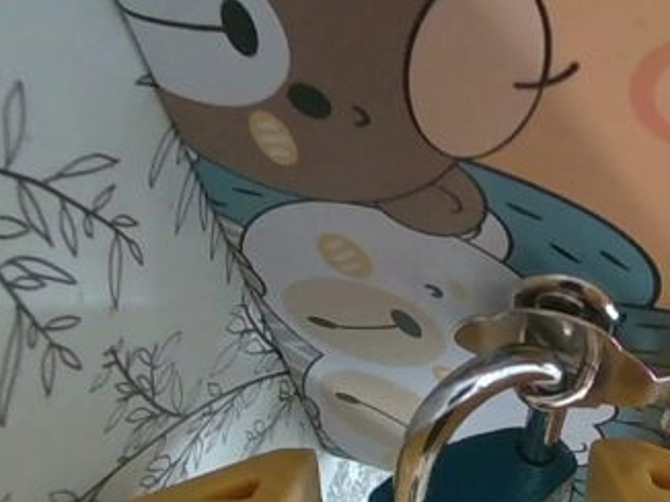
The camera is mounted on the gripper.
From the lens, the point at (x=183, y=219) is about 9.2 centimeters away.
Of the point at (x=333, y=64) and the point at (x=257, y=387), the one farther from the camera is the point at (x=257, y=387).
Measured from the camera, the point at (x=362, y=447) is 14.8 centimeters away.
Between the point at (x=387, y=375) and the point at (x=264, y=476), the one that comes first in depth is the point at (x=264, y=476).
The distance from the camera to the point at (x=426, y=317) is 9.6 centimeters.
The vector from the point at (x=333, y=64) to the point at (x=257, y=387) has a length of 6.9 centimeters.
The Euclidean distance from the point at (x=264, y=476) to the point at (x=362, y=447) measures 6.4 centimeters.
